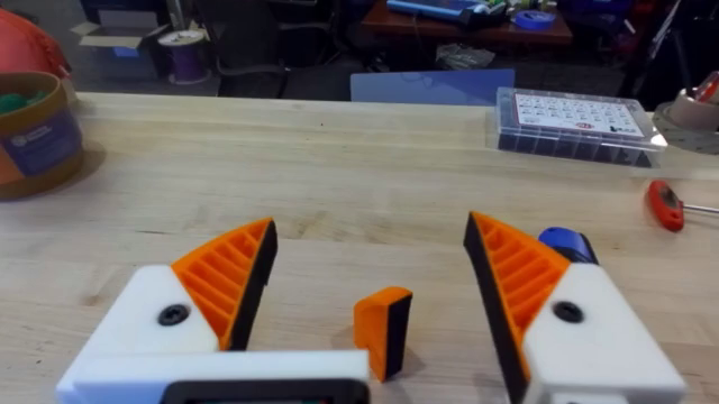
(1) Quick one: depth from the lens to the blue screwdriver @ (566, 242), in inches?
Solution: 14.2 in.
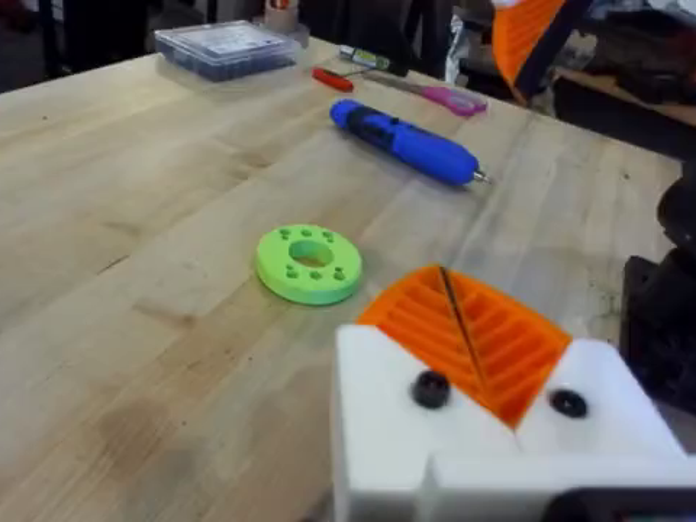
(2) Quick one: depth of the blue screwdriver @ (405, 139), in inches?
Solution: 25.0 in.
